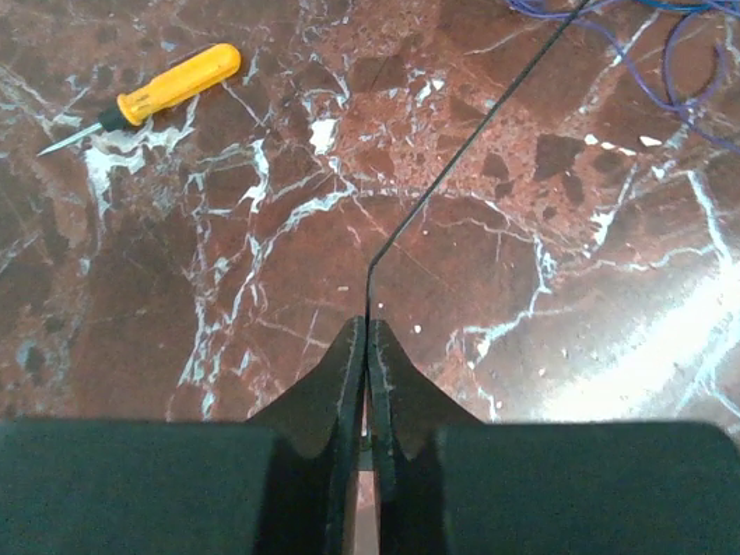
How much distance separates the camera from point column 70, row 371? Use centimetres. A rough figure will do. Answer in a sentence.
Along the camera's viewing axis, point column 70, row 371 is 34 cm out.

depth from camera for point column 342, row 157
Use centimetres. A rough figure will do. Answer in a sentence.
The distance from the camera to point column 342, row 157 comes out to 31 cm.

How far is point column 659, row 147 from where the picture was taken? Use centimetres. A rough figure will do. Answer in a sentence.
The camera is separated from point column 659, row 147 by 29 cm.

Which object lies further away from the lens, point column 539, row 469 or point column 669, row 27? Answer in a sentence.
Between point column 539, row 469 and point column 669, row 27, the one lying at greater depth is point column 669, row 27.

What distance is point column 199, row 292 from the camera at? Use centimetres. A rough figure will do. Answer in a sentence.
The range from the camera to point column 199, row 292 is 33 cm.

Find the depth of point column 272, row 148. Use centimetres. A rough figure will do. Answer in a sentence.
Along the camera's viewing axis, point column 272, row 148 is 31 cm out.

